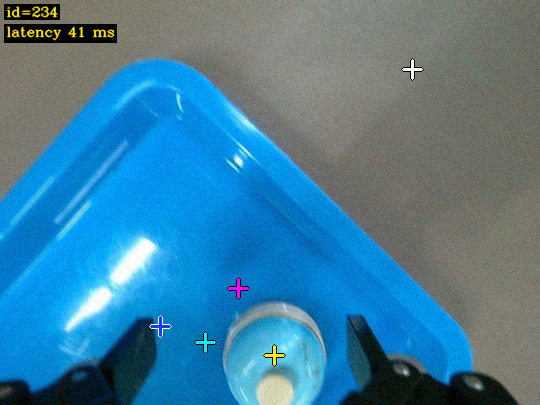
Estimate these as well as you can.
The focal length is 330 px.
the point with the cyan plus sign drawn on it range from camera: 21.6 cm
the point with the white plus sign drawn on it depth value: 19.9 cm
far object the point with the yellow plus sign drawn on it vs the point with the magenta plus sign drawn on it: the point with the magenta plus sign drawn on it
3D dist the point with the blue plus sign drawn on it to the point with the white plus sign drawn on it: 22.8 cm
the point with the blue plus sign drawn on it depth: 21.3 cm
